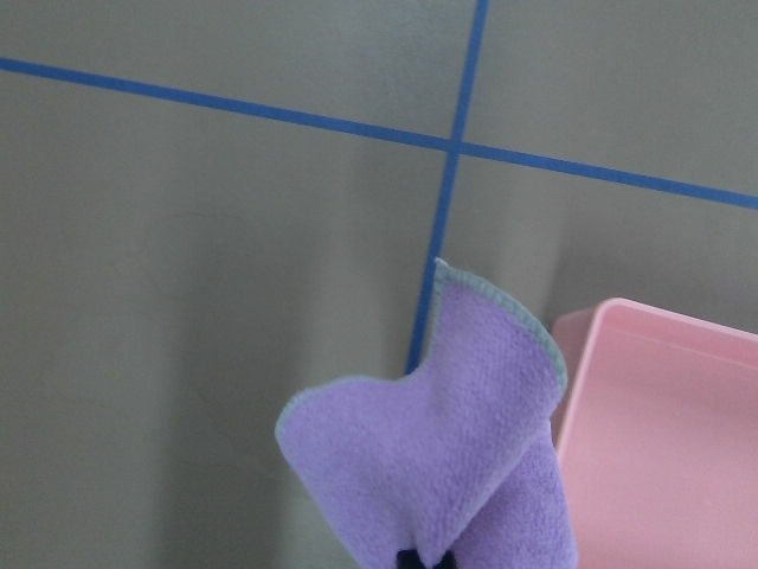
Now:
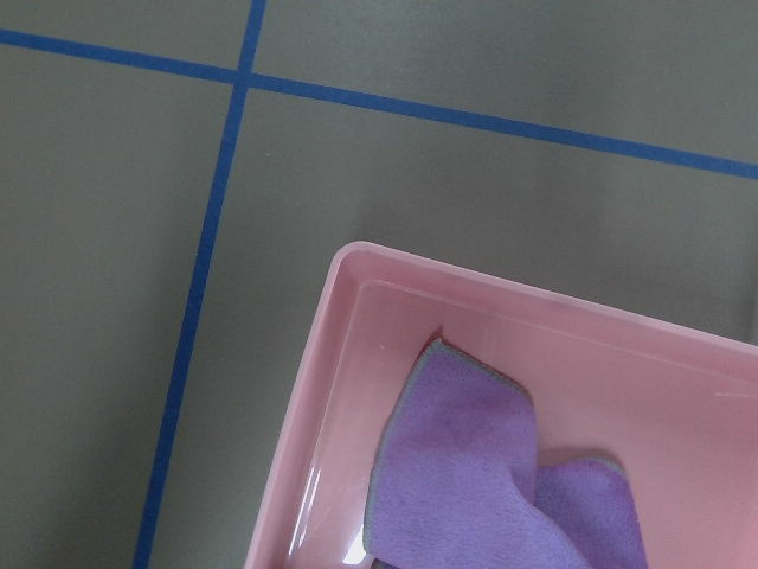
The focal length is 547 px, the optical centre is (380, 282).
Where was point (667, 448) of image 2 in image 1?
out of view
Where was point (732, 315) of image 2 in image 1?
out of view
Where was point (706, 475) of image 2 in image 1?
out of view
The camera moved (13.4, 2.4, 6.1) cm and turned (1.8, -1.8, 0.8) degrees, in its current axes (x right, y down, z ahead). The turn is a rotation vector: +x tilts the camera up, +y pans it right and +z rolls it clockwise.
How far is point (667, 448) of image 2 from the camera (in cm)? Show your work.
In image 1: out of view, so can't triangulate
Depth ≈ 35.4 cm
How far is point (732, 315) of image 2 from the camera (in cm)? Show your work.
In image 1: out of view, so can't triangulate
Depth ≈ 36.5 cm
